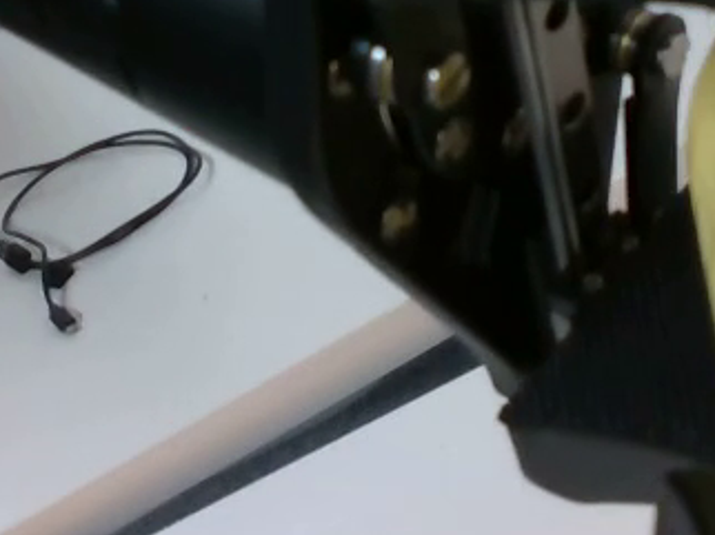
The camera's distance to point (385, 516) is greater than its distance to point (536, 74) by 374 mm.
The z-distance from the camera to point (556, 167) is 157 mm.
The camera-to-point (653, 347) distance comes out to 151 mm.
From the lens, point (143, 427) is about 631 mm away.
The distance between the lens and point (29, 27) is 166 mm.
